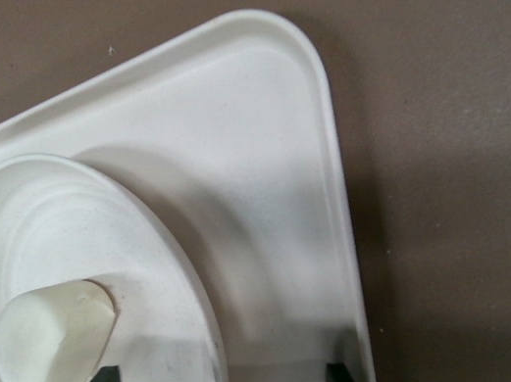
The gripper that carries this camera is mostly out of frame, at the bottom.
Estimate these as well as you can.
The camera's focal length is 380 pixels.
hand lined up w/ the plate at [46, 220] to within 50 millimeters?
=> no
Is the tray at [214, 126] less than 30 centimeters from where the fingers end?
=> yes
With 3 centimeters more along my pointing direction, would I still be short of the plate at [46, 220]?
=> yes
